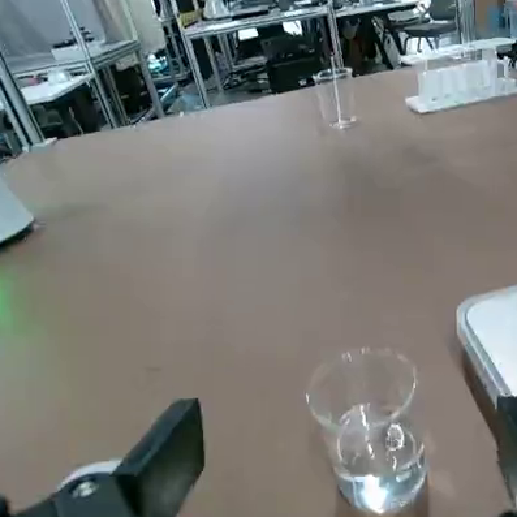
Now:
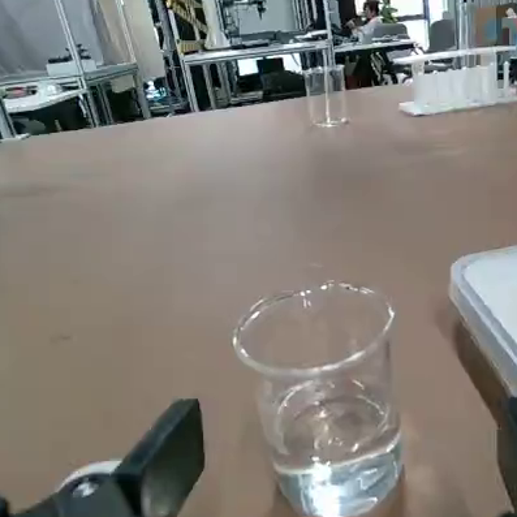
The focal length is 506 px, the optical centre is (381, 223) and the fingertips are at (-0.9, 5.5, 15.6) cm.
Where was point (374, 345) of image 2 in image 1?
[406, 403]
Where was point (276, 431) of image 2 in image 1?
[338, 449]
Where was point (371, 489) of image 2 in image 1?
[406, 490]
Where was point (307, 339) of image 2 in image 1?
[353, 387]
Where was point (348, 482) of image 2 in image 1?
[390, 486]
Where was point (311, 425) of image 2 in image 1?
[362, 444]
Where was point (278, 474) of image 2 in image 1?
[339, 479]
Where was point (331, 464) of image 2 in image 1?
[379, 473]
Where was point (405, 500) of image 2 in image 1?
[430, 498]
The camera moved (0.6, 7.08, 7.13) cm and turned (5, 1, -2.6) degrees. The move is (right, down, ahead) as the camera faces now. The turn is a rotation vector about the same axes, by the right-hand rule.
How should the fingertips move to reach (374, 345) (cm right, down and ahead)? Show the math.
Same point in image 1: (406, 403)
Lens distortion: small
Without the rotation = (406, 403) rotated by (-5, -1, 2.6) degrees = (388, 455)
Shift in y = 455 − 345 = 110 px
Pixels from centre = 455 − 223 = 232 px
Depth = (focal length × move down − pixels from centre × move ahead) ÷ shift = (506 × 7.08 − 232 × 7.13) ÷ 110 = (3582.48 − 1654.16) ÷ 110 = 1928.32 ÷ 110 = 17.5 cm
Right of the camera = (x − centre x) × depth ÷ focal length = (374 − 381) × 17.5 ÷ 506 = -0.2 cm
Down from the camera = (y − centre y) × depth ÷ focal length = (345 − 223) × 17.5 ÷ 506 = 4.2 cm
From the fingertips = (right, down, depth) − fingertips = (-0.2, 4.2, 17.5) − (-0.9, 5.5, 15.6) = (0.7, -1.3, 1.9) cm
Between the fingers? no
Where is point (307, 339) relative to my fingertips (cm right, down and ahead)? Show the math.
Same point in image 1: (353, 387)
Lens distortion: small
Without the rotation = (353, 387) rotated by (-5, -1, 2.6) degrees = (334, 436)
Shift in y = 436 − 339 = 97 px
Pixels from centre = 436 − 223 = 213 px
Depth = (focal length × move down − pixels from centre × move ahead) ÷ shift = (506 × 7.08 − 213 × 7.13) ÷ 97 = (3582.48 − 1518.69) ÷ 97 = 2063.79 ÷ 97 = 21.3 cm
Right of the camera = (x − centre x) × depth ÷ focal length = (307 − 381) × 21.3 ÷ 506 = -3.1 cm
Down from the camera = (y − centre y) × depth ÷ focal length = (339 − 223) × 21.3 ÷ 506 = 4.9 cm
From the fingertips = (right, down, depth) − fingertips = (-3.1, 4.9, 21.3) − (-0.9, 5.5, 15.6) = (-2.2, -0.6, 5.7) cm
Between the fingers? no
